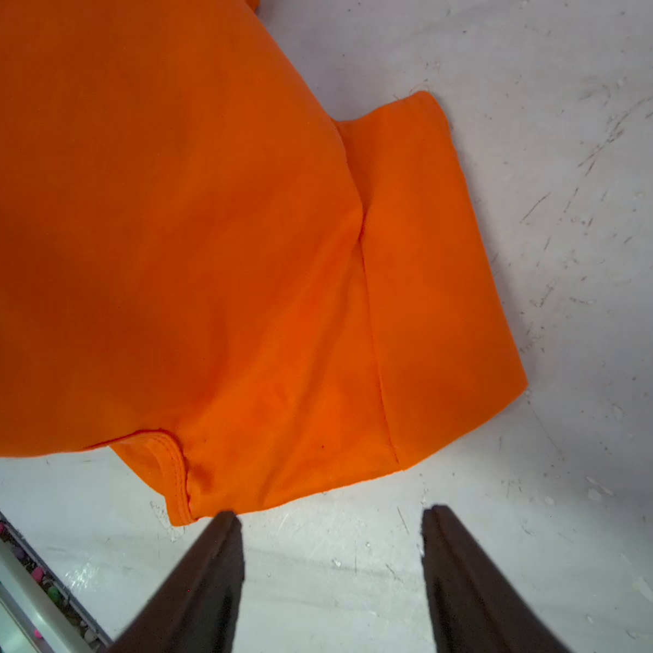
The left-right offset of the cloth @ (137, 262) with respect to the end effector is 73 mm to the left.
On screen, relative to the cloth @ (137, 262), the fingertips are lower.
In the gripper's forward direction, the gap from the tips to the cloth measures 68 mm.
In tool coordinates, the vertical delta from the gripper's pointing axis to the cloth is 45 mm up.
